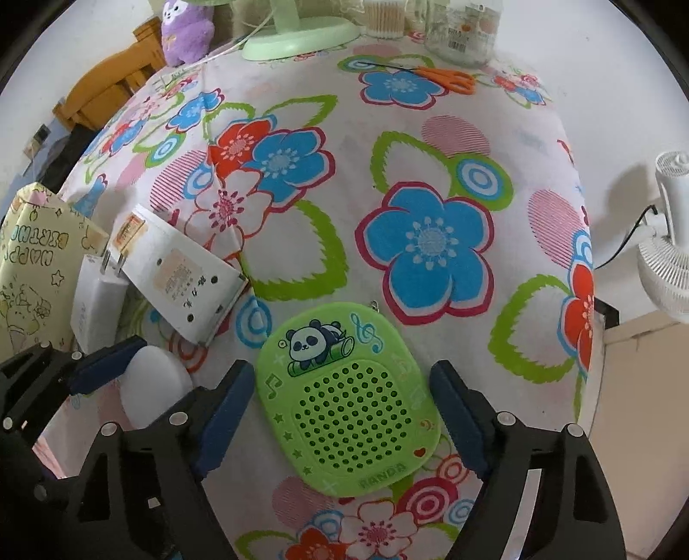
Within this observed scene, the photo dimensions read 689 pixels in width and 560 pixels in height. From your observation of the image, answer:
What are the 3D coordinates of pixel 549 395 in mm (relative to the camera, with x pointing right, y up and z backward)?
(115, -56, -106)

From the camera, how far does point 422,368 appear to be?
11.9 centimetres

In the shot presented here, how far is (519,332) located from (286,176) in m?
0.169

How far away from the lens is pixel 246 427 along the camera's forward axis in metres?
0.117

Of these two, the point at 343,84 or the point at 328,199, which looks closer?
the point at 328,199

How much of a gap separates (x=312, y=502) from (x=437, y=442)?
0.069 m

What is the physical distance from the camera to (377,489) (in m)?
0.100

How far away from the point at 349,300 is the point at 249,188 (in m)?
0.102

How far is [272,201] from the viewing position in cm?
15.4

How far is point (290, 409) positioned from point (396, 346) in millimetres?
55

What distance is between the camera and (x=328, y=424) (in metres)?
0.107

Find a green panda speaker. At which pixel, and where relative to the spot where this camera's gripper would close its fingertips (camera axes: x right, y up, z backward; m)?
(349, 401), offset (0.002, -0.010, 0.020)

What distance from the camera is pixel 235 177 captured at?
0.164 m

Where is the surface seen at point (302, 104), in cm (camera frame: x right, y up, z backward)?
(-3.5, 16.4, -18.5)

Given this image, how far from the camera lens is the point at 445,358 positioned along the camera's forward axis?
11.9cm

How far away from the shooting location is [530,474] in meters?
0.094

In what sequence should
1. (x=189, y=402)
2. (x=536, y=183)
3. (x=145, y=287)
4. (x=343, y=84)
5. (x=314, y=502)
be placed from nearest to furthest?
1. (x=189, y=402)
2. (x=314, y=502)
3. (x=145, y=287)
4. (x=536, y=183)
5. (x=343, y=84)
